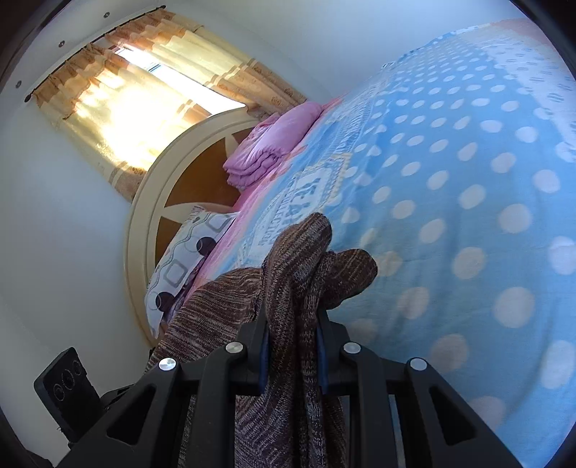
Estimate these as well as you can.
Which one is more in the foreground, the garment at pixel (295, 274) or the surface at (383, 222)?

garment at pixel (295, 274)

Estimate, in the real 3D scene, the distance from the surface at (251, 224) to the patterned pillow at pixel (184, 252). In metres, please. A rough figure will do.

0.32

Please tell me the depth of the headboard at pixel (144, 223) as seen from the camera. In metres, please. A rough figure will do.

0.98

In the actual world, the garment at pixel (295, 274) is how far from the headboard at pixel (144, 223), in metres? A rough figure will do.

1.17

Please tell me the depth of the patterned pillow at pixel (184, 252) as seen from the camera. In metres, please. A rough figure will do.

0.79

How far away does the surface at (334, 83) sit from the point where this was shot, in metres? A rough figure will do.

1.71

